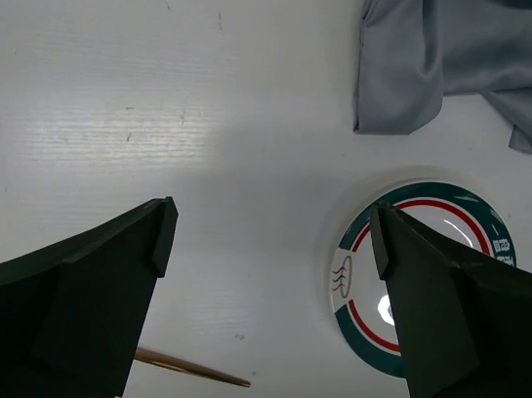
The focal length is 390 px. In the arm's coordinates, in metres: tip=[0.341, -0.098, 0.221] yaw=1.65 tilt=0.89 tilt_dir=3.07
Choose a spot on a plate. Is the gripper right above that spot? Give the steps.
Plate: pixel (449, 208)
Where the gripper would land: (237, 183)
Error right in the picture ≈ 0.209 m
Error up in the picture ≈ -0.024 m
Picture right, in the arm's axes = (cos(yaw), sin(yaw)) = (cos(1.65), sin(1.65)) = (-0.079, 0.997)
Picture up, in the arm's axes = (-sin(yaw), cos(yaw)) = (-0.997, -0.079)
Move = error right × picture right + error up × picture up = 0.209 × (-0.079, 0.997) + (-0.024) × (-0.997, -0.079) = (0.007, 0.210) m
New position = tip + move = (0.341, -0.098) + (0.007, 0.210) = (0.348, 0.112) m
Distance to move = √(0.007² + 0.210²) = 0.210 m
Lined up (within 0.02 m)? 0.210 ≥ 0.02, so no
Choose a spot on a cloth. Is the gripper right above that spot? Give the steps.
Cloth: pixel (473, 12)
Where the gripper would land: (237, 183)
Error right in the picture ≈ 0.223 m
Error up in the picture ≈ 0.167 m
Picture right, in the arm's axes = (cos(yaw), sin(yaw)) = (cos(1.65), sin(1.65)) = (-0.079, 0.997)
Picture up, in the arm's axes = (-sin(yaw), cos(yaw)) = (-0.997, -0.079)
Move = error right × picture right + error up × picture up = 0.223 × (-0.079, 0.997) + 0.167 × (-0.997, -0.079) = (-0.184, 0.209) m
New position = tip + move = (0.341, -0.098) + (-0.184, 0.209) = (0.157, 0.111) m
Distance to move = √((-0.184)² + 0.209²) = 0.278 m
Lined up (within 0.02 m)? 0.278 ≥ 0.02, so no
